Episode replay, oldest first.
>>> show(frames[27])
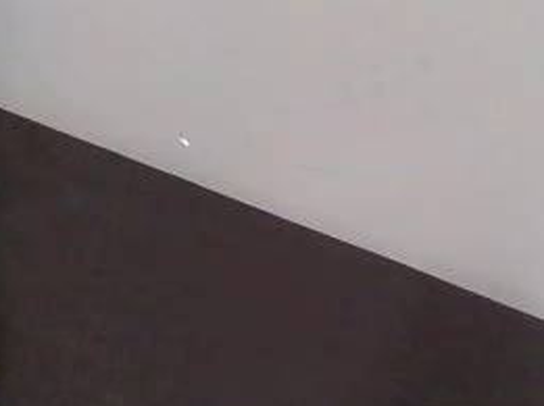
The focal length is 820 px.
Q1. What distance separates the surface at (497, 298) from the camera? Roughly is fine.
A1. 36cm

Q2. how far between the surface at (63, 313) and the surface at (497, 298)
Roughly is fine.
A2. 19cm

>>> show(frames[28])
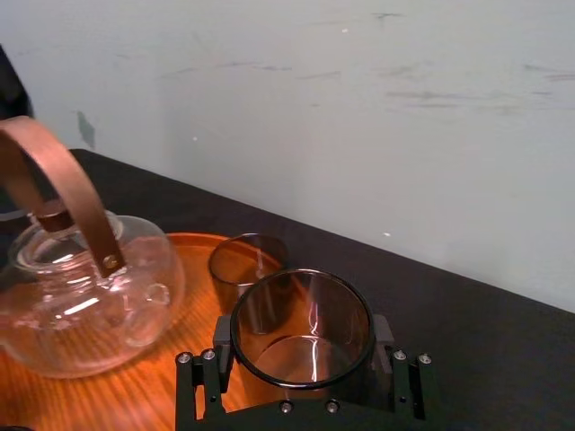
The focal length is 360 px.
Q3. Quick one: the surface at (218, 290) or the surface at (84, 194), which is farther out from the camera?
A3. the surface at (218, 290)

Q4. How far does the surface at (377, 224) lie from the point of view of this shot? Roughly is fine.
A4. 40cm

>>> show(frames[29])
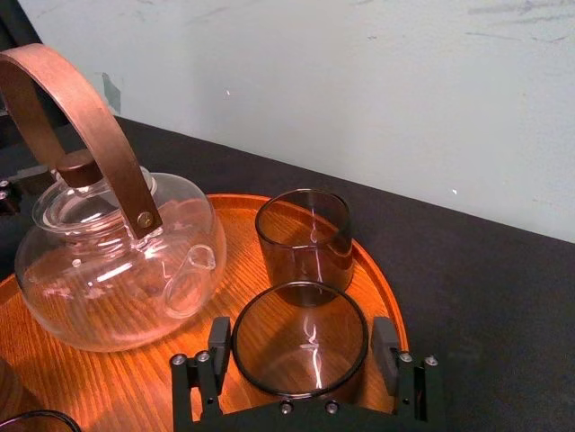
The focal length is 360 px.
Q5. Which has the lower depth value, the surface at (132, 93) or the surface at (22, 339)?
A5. the surface at (22, 339)

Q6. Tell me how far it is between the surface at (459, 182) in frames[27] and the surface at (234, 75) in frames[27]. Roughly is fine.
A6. 11cm

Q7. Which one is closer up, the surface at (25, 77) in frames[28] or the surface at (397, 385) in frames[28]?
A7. the surface at (397, 385) in frames[28]

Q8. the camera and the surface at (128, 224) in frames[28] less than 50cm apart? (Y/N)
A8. Y

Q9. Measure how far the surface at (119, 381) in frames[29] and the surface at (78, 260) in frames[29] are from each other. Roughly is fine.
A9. 8cm

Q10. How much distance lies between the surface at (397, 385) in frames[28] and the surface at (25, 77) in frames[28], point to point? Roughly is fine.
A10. 99cm

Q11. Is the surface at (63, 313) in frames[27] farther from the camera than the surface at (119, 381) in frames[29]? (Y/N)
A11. Y

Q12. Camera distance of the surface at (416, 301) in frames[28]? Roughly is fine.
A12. 32cm

